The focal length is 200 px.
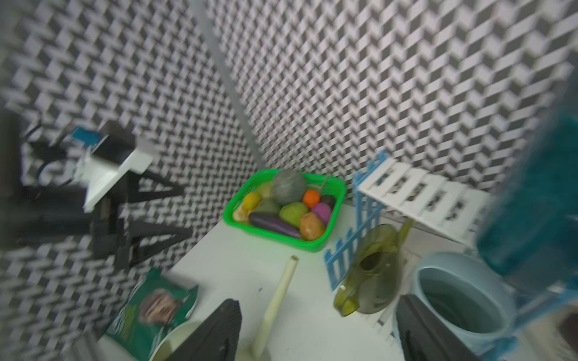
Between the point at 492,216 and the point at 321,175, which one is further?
the point at 321,175

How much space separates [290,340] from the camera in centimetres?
45.8

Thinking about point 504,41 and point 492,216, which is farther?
point 504,41

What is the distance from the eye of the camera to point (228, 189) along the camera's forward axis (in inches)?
32.83

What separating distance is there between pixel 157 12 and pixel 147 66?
0.123m

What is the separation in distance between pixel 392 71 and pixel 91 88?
0.654m

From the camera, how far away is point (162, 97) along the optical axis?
0.563 metres

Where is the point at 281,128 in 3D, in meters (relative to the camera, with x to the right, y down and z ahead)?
(-0.048, -0.179, 0.690)

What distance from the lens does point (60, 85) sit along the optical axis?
1.365 ft

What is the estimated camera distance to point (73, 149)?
0.460 m

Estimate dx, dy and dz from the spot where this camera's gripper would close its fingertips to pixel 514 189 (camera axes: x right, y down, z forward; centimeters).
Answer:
(21.0, -4.7, 10.4)

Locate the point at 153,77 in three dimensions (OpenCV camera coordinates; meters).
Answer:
(-0.375, -0.266, 0.534)

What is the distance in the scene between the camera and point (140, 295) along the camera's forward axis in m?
0.524

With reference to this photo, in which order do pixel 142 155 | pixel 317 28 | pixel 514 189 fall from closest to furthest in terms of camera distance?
pixel 514 189 < pixel 142 155 < pixel 317 28

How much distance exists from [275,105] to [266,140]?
6.17 inches

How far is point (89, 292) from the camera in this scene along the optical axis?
0.540m

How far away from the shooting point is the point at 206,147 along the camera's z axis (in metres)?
0.710

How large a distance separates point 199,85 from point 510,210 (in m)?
0.741

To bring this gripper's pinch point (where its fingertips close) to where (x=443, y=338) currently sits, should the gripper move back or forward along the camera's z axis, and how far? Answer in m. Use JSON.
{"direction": "back", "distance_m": 0.030}

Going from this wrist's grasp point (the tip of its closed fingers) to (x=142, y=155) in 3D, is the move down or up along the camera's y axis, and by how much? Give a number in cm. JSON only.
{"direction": "up", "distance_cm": 8.3}

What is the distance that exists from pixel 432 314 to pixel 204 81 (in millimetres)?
748

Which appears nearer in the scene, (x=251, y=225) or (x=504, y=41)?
(x=504, y=41)

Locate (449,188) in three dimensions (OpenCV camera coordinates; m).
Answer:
(0.257, 0.005, 0.339)

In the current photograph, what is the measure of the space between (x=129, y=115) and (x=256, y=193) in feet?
1.294

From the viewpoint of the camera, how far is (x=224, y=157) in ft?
2.544

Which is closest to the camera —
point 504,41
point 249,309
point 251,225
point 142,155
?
point 142,155

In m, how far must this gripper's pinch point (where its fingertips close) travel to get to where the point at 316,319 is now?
0.459
